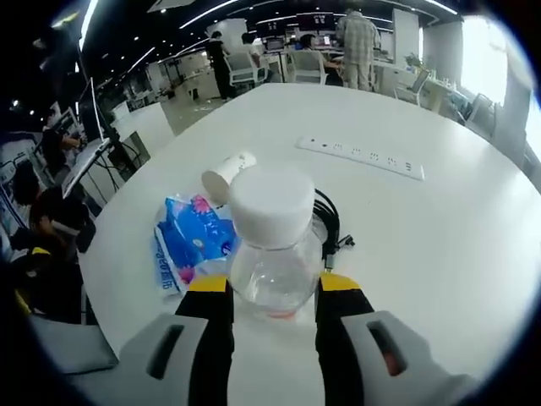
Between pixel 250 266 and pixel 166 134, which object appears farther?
pixel 166 134

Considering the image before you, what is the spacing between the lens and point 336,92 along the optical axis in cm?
69.2

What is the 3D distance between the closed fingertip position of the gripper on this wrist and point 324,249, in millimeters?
119

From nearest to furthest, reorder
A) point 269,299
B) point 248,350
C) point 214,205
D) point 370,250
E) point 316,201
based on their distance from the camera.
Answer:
point 269,299, point 248,350, point 370,250, point 316,201, point 214,205

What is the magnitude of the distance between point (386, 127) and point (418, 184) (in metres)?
0.256

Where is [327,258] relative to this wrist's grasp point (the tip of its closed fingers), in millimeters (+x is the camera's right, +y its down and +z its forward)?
(62, 25, 98)

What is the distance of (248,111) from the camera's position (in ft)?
2.040

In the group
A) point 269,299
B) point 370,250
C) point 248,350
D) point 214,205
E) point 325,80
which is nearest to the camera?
point 269,299

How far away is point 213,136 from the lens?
0.522 metres

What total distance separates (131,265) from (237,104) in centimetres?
73.4

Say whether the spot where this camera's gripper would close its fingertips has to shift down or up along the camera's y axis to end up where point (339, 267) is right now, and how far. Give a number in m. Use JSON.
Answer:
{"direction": "down", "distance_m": 0.036}

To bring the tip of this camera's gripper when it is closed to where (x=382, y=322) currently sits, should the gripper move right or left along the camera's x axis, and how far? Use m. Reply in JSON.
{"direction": "right", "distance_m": 0.035}

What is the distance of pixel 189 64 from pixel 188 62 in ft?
0.300

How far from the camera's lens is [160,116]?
1489mm

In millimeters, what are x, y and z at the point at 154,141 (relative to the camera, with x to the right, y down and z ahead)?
(-1296, -631, 1560)

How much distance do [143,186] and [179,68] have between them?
549.0 cm

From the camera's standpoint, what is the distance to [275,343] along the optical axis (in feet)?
0.535

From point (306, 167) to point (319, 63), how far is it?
2.180 meters

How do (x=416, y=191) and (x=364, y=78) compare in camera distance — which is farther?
(x=364, y=78)

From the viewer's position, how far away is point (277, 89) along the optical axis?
803 millimetres

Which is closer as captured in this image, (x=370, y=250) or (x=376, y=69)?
(x=370, y=250)

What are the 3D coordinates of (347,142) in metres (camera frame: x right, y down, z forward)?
(0.182, -0.141, 0.401)

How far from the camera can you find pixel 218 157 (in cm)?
43.0

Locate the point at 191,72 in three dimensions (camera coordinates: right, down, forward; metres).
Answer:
(-2.313, -3.602, 3.711)

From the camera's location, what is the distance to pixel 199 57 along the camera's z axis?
3405 mm

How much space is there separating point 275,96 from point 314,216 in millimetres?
670

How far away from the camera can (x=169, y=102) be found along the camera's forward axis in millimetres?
4040
